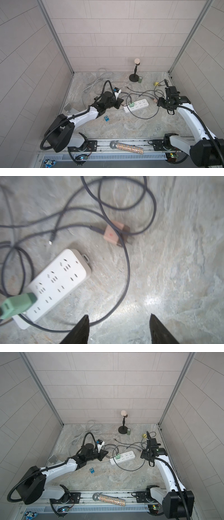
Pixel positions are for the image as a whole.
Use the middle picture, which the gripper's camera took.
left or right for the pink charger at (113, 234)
left
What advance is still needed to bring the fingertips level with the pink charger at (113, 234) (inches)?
5.4
